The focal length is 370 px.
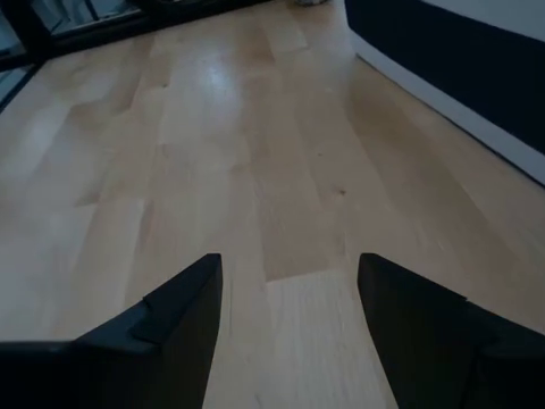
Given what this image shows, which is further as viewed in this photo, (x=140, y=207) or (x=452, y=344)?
(x=140, y=207)

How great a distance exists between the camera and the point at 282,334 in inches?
7.29

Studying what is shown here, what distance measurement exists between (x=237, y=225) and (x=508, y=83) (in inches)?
7.00

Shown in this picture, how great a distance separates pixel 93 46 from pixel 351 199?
600mm

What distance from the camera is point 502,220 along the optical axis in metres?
0.213

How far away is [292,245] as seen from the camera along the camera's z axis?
0.226 meters

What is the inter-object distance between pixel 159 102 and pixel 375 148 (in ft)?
0.837

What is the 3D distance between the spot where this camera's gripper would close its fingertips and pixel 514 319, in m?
0.127

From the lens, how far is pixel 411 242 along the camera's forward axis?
21.3 cm

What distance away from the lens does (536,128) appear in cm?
20.6

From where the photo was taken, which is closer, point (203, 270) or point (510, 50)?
point (203, 270)

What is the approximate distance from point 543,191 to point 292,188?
151 mm

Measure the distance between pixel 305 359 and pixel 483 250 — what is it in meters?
0.112

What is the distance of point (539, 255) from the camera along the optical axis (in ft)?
0.636

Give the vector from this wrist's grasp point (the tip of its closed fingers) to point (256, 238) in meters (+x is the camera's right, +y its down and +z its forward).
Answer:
(-0.016, 0.002, 0.127)

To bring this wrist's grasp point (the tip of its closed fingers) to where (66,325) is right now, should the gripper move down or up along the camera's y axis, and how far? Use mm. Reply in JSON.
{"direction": "down", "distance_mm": 52}

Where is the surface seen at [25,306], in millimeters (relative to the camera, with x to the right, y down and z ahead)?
(-159, 65, 226)

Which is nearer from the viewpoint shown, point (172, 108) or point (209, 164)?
point (209, 164)

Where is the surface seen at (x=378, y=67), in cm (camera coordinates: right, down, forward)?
(10.2, -13.2, 36.1)

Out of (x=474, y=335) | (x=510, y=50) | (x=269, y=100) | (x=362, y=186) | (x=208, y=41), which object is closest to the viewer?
(x=474, y=335)

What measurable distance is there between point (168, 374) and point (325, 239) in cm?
17.2

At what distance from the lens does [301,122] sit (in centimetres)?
32.7

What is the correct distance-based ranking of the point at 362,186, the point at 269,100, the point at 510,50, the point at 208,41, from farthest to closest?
the point at 208,41, the point at 269,100, the point at 362,186, the point at 510,50

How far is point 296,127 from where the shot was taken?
32.1cm

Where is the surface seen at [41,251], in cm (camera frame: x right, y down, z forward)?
(-17.1, 3.5, 26.2)

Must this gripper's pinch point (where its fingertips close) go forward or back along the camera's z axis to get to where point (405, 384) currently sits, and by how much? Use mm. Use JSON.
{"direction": "back", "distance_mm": 28}

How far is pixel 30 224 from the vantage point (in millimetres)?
290
